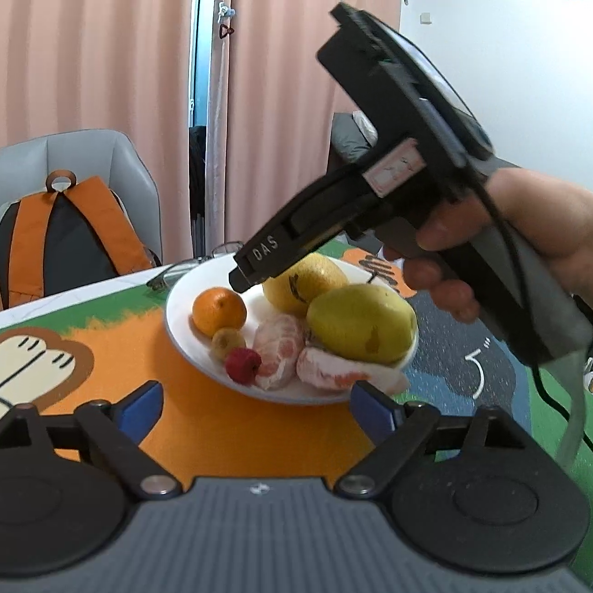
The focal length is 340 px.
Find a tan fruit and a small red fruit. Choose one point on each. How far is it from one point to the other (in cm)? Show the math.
Tan fruit: at (316, 275), depth ≈ 27.2 cm
Small red fruit: at (243, 363), depth ≈ 22.1 cm
Difference in the image plane ≈ 8.5 cm
Depth difference = 27.2 - 22.1 = 5.1 cm
Straight-line distance = sqrt(difference in the image plane^2 + depth difference^2) = sqrt(8.5^2 + 5.1^2) = 9.9 cm
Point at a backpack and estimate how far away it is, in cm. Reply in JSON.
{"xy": [50, 242], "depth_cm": 50.1}
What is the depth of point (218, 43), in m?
1.137
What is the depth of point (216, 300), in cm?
26.3
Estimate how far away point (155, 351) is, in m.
0.273
